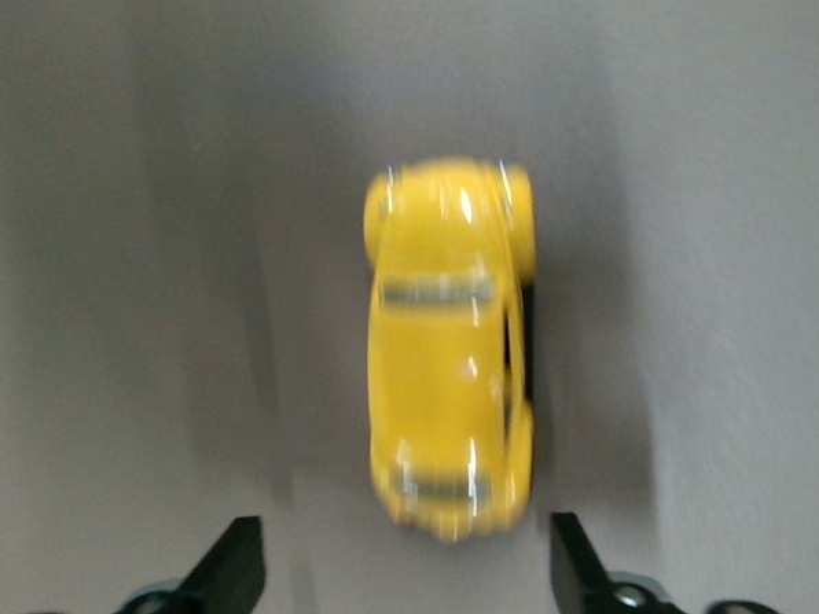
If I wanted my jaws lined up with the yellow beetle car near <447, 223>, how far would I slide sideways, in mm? 11 mm to the right
